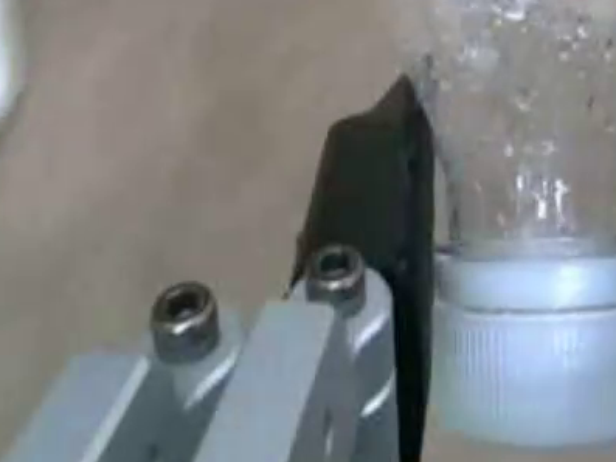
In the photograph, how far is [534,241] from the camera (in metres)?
0.104

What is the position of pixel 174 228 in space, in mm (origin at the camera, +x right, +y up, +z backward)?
(-59, 2, -370)

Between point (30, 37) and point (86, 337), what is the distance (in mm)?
115

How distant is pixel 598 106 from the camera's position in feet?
0.327

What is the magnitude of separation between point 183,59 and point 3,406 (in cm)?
14.1

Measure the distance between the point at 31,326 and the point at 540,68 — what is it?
293 millimetres

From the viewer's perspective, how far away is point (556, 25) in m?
0.098

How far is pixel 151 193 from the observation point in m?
0.373

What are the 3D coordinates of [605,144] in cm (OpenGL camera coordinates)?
(4.2, 0.9, -10.1)

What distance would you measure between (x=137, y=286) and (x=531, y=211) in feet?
0.912

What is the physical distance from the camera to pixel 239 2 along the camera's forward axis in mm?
407

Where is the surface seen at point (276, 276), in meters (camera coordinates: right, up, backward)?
(-0.013, -0.015, -0.369)

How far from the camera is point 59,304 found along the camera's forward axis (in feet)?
1.165

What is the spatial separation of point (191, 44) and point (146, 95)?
3.0 centimetres

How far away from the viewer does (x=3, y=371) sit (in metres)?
0.346

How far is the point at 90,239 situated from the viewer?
364 mm

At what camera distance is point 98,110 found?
1.250 ft

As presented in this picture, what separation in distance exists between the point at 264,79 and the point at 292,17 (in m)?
0.033
